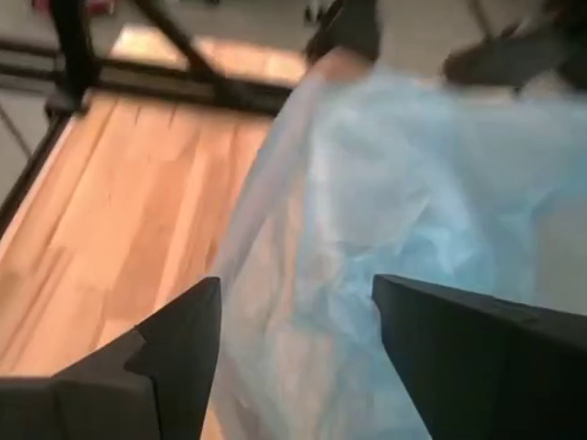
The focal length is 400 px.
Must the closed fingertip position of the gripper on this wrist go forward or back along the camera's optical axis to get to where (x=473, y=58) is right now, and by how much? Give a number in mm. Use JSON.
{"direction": "forward", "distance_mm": 107}

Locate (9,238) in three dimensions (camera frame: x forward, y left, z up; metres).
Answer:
(0.413, 0.318, -0.021)

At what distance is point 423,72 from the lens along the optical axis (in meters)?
2.287

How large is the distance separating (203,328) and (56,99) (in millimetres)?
594

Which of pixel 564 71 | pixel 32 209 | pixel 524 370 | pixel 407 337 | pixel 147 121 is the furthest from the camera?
pixel 147 121

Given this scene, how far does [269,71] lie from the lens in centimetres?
68.2

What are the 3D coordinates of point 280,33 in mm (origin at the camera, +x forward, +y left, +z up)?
(2268, 78, 1069)

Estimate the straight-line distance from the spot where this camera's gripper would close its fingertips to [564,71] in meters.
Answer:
0.206

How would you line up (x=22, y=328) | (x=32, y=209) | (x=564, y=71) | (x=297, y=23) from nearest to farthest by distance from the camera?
(x=564, y=71) → (x=22, y=328) → (x=32, y=209) → (x=297, y=23)

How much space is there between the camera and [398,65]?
2292 mm

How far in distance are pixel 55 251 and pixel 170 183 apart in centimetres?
15.8

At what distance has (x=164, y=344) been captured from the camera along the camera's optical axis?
6.8 centimetres

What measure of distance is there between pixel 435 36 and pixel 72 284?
273.9 centimetres

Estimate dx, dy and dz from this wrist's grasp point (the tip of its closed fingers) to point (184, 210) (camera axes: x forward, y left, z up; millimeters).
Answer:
(372, 137, 30)

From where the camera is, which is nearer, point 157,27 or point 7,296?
point 7,296

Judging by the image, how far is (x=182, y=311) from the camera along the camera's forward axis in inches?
3.20

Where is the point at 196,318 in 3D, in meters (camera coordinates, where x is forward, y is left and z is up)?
(0.081, 0.020, -0.021)

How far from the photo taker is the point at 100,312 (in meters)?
0.389

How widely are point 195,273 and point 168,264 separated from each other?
0.032 meters

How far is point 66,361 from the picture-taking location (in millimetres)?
355

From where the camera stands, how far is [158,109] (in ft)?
1.905

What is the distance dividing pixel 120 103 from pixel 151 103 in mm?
45

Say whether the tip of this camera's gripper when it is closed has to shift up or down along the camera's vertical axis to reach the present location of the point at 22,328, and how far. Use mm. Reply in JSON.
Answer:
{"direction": "down", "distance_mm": 87}

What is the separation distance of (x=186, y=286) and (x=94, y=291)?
0.096 metres

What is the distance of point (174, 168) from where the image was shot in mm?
520

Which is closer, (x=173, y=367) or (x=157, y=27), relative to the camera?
(x=173, y=367)

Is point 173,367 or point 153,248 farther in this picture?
point 153,248
